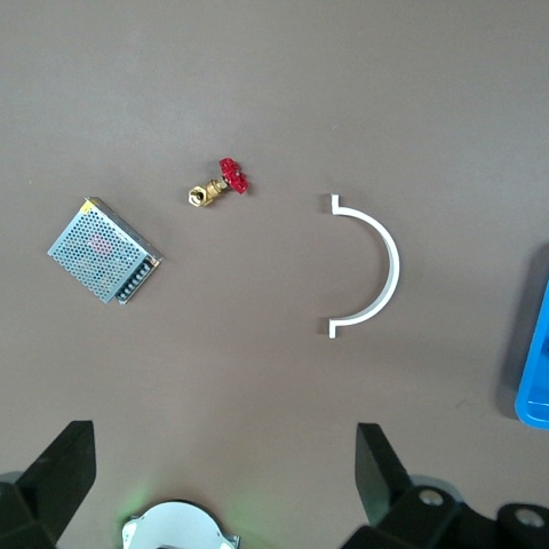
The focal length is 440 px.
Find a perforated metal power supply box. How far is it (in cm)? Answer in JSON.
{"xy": [103, 252], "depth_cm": 61.7}
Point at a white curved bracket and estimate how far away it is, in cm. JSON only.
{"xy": [355, 319], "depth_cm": 61.4}
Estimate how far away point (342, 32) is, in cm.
56.2
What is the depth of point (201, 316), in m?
0.66
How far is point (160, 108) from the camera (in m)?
0.60
